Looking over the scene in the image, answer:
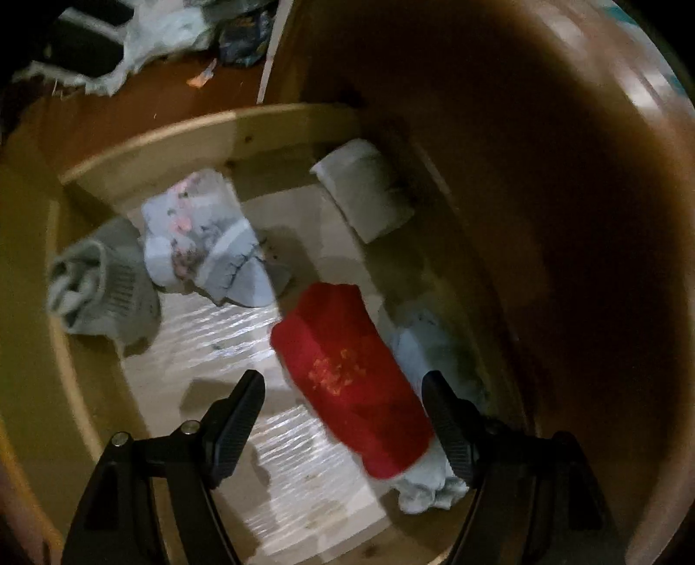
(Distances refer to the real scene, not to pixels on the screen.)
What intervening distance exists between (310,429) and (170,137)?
9.58 inches

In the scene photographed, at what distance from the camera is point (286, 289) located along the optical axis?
0.210 meters

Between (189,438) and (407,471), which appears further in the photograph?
(407,471)

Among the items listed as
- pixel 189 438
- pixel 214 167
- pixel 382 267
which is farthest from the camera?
pixel 382 267

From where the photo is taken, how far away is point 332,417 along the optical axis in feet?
0.567

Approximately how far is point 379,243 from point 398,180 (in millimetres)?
64

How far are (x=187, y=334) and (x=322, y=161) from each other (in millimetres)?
185

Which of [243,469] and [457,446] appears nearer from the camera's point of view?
[457,446]

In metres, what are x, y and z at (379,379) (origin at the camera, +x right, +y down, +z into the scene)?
(0.025, 0.054, 0.176)

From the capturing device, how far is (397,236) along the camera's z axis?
254 mm

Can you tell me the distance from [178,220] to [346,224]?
0.481 feet

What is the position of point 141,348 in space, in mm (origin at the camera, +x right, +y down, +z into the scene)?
(-153, 37, 158)

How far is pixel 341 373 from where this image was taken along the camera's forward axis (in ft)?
0.556

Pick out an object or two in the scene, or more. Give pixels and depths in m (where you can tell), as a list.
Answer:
- open drawer (195, 148): 0.155 m
- red underwear (348, 374): 0.170 m
- grey roll (100, 287)

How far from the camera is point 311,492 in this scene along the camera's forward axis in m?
0.178

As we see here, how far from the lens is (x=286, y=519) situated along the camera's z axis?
16.4cm

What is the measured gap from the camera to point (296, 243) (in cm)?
22.1

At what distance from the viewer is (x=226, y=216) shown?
0.577 ft
